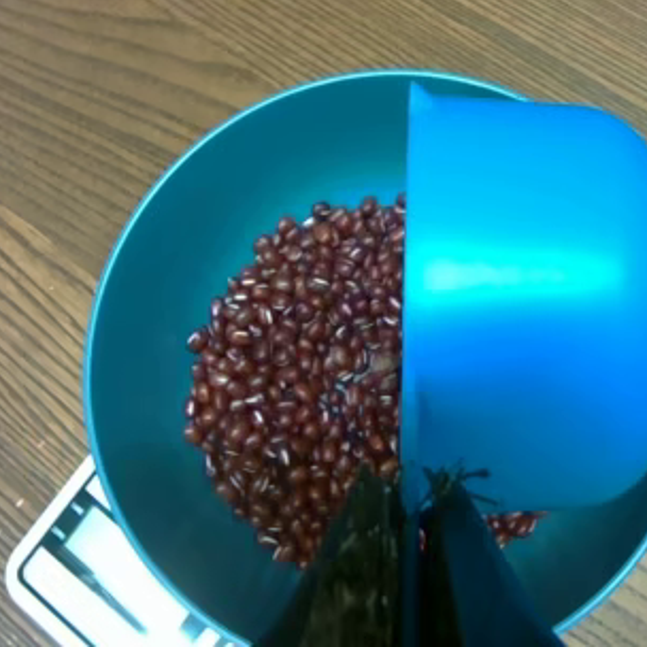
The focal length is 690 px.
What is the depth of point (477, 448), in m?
0.111
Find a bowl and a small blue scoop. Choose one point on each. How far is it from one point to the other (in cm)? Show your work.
Bowl: at (307, 147), depth ≈ 22.9 cm
Small blue scoop: at (543, 250), depth ≈ 10.7 cm
Difference across the image ≈ 6.8 cm
Depth difference = 22.9 − 10.7 = 12.2 cm
Distance = √(difference across the image² + depth difference²) = √(6.8² + 12.2²) = 14.0 cm
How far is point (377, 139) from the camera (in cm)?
23.4
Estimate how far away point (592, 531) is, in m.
0.200
